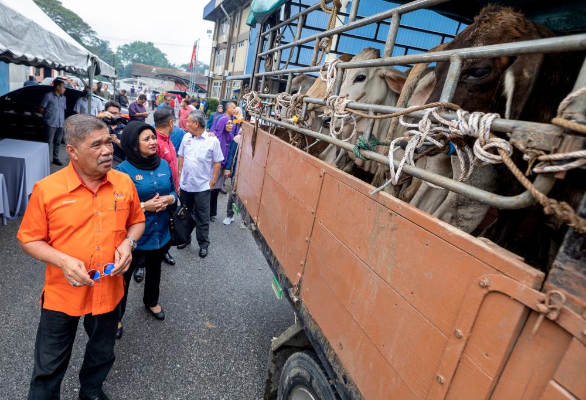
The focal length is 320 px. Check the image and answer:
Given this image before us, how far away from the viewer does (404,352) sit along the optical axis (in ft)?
3.54

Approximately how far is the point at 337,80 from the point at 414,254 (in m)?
1.24

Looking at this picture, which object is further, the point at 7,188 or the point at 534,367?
the point at 7,188

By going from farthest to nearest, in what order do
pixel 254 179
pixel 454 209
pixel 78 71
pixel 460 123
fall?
pixel 78 71, pixel 254 179, pixel 454 209, pixel 460 123

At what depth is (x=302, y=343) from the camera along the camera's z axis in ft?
6.84

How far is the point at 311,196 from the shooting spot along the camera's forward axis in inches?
75.5

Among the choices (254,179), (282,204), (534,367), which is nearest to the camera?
(534,367)

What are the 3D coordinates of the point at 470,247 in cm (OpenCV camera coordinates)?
(49, 13, 88)

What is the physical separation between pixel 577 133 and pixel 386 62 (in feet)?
3.01

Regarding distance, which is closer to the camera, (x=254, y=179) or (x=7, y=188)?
(x=254, y=179)

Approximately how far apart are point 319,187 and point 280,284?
92cm

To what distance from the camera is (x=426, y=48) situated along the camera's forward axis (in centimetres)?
420

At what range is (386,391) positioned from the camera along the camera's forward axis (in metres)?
1.15

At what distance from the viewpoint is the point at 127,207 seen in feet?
6.70

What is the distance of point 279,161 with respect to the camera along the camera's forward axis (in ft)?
8.14

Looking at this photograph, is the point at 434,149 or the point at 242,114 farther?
the point at 242,114

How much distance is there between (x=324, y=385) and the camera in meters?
1.60

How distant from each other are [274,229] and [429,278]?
5.23 ft

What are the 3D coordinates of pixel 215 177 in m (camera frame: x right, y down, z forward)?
(-1.06, -0.31, 4.36)

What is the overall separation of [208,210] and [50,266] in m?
2.62

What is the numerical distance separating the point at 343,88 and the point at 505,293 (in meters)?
2.62

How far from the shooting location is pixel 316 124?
13.0 feet

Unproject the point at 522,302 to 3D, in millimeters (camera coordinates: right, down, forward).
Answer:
(529, 236, 734)
